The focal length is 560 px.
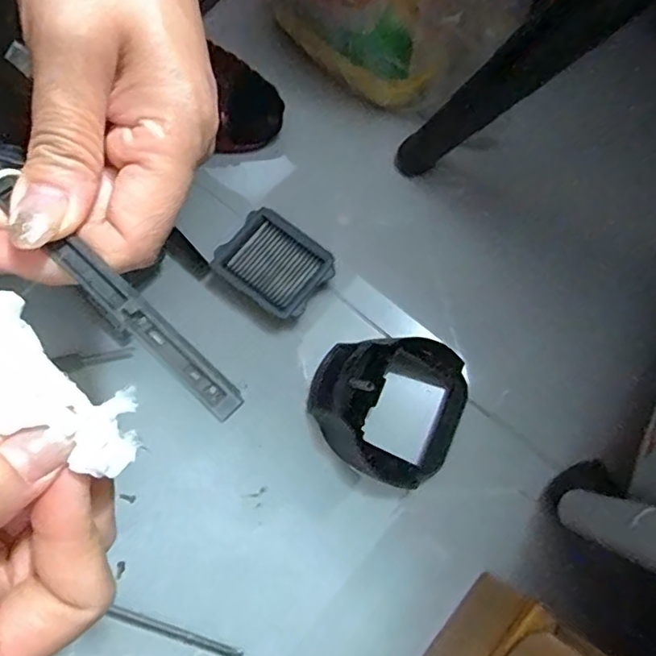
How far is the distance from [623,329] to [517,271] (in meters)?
0.122

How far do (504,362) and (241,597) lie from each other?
403mm

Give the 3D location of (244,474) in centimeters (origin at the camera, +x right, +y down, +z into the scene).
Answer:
(-6.6, 11.6, 44.7)

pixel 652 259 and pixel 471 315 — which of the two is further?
pixel 471 315

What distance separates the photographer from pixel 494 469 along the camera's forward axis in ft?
1.488

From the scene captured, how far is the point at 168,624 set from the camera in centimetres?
41.4

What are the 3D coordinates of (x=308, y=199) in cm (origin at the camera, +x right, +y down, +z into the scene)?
(-2.6, -16.6, 72.7)

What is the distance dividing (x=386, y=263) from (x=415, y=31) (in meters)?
0.338

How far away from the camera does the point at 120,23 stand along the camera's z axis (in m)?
0.157

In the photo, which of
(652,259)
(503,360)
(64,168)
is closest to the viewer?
(64,168)

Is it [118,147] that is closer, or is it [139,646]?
[118,147]

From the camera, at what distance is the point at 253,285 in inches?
18.15

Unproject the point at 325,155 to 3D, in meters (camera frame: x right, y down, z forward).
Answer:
(-0.002, -0.211, 0.691)

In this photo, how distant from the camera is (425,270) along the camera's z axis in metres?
0.696

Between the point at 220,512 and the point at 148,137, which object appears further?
the point at 220,512

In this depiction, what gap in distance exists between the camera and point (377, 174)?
671mm

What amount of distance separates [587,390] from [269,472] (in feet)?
1.190

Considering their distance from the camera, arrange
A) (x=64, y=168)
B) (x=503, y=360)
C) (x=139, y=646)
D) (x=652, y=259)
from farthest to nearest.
(x=503, y=360), (x=652, y=259), (x=139, y=646), (x=64, y=168)

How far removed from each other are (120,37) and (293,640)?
1.315ft

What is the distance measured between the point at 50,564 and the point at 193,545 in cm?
30.1

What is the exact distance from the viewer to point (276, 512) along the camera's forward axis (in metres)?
0.442

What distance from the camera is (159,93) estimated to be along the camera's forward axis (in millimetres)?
163

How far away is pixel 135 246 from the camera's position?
0.555ft
